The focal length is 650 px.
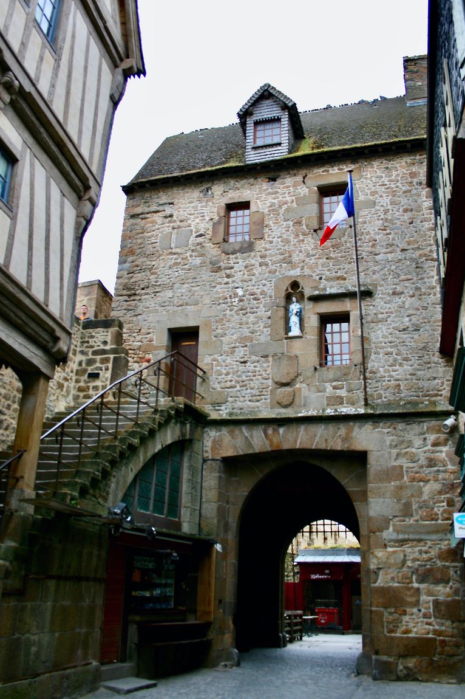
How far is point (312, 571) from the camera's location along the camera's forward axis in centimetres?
2069

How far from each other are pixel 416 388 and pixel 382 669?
3.89 meters

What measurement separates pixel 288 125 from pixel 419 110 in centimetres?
269

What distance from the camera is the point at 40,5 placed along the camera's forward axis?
6964 mm

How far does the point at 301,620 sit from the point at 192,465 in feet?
25.0

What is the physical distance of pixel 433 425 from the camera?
9438mm

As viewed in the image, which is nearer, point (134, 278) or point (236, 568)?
point (236, 568)

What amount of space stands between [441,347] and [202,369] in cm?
381

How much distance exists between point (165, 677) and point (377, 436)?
4347mm

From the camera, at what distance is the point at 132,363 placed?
11.4 m

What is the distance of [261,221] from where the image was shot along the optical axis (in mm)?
11764

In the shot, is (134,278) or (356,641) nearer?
(134,278)

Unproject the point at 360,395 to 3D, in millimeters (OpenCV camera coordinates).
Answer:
(1966, 701, 9966)

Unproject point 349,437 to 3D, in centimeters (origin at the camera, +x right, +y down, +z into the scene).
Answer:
(174, 132, 972)

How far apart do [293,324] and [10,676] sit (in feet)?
22.0

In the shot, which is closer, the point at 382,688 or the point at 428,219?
the point at 382,688

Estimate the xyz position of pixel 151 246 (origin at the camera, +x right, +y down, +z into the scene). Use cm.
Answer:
(-153, -194, 1224)

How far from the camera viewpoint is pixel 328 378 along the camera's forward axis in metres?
10.2

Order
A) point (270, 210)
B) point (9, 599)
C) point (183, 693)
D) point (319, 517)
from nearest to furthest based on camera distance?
point (9, 599) → point (183, 693) → point (270, 210) → point (319, 517)

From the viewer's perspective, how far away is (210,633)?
371 inches

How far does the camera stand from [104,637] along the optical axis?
7.50m

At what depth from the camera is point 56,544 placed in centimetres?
655

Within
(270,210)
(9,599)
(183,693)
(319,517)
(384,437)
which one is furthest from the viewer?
(319,517)
